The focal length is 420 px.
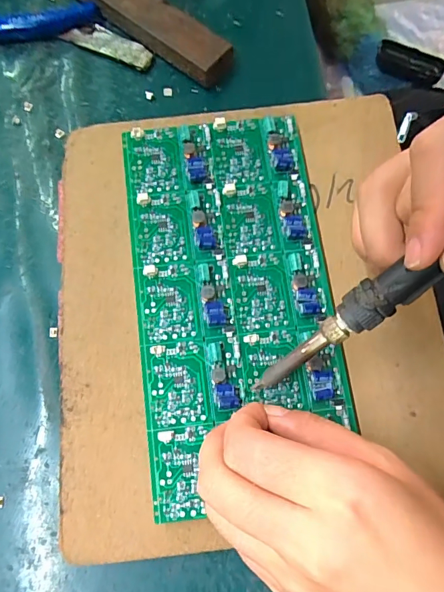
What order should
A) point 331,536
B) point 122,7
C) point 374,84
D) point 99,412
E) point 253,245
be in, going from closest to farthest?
point 331,536 → point 99,412 → point 253,245 → point 122,7 → point 374,84

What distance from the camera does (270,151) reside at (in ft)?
0.862

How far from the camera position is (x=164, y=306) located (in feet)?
0.747

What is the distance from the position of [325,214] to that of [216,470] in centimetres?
17.1

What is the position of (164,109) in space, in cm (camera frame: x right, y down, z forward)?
(-4.2, -13.1, 31.7)

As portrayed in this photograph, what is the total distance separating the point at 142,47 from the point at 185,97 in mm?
49

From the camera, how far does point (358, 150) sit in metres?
0.281

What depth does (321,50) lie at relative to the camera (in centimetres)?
81.5

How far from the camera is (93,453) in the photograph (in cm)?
20.9

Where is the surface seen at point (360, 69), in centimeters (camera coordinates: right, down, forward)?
(24.3, -39.3, 80.1)

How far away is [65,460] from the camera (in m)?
0.208

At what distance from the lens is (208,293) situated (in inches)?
8.82

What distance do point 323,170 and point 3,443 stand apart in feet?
0.823

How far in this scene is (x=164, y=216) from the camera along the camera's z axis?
248 millimetres

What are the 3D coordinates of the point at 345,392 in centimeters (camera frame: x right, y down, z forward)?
(6.4, 5.1, 21.4)

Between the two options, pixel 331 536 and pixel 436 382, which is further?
pixel 436 382

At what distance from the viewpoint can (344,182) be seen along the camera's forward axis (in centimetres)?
27.0

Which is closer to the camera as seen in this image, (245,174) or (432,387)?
(432,387)

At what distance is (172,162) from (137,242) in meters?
0.056

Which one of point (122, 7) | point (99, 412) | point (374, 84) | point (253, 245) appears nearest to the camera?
point (99, 412)

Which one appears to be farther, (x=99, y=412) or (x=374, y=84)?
(x=374, y=84)

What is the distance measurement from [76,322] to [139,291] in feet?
0.135

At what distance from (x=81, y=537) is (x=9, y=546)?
0.048 meters
